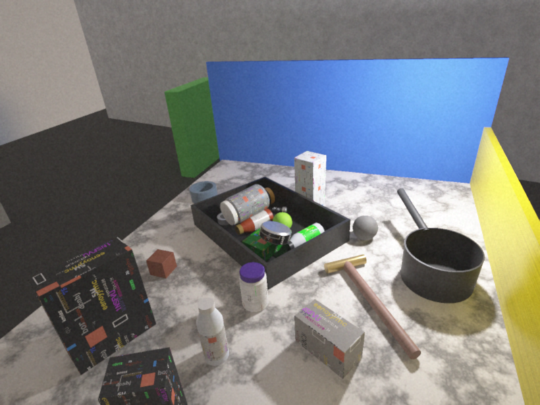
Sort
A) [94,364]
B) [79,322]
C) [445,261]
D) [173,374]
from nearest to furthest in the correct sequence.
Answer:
[173,374] < [79,322] < [94,364] < [445,261]

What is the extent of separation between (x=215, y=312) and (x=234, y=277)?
0.263 m

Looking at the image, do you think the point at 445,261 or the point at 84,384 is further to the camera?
the point at 445,261

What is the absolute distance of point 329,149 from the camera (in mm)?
1392

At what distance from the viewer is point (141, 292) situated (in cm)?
71.8

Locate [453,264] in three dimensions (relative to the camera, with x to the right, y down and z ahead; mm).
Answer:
(472, 159, 882)

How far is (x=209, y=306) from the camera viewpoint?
0.619 meters

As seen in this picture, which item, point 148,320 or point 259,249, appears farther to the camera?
point 259,249

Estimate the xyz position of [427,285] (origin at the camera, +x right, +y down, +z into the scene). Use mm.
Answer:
(355, 186, 772)

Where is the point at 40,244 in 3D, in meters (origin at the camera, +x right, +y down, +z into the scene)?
(-1.596, 0.288, 2.378)

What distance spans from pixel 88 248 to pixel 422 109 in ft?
7.102

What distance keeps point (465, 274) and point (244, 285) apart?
476 mm

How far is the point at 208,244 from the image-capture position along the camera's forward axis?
1032 mm

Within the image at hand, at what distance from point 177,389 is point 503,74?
4.044 ft

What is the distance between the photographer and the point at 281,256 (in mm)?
839

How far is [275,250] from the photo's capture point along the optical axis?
3.168ft

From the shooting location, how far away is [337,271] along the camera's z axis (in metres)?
0.887

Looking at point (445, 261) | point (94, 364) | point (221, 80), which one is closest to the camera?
point (94, 364)

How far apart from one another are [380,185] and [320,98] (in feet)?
1.317

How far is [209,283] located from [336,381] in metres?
0.391

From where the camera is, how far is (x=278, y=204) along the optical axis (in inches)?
47.41

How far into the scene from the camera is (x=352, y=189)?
127.7cm
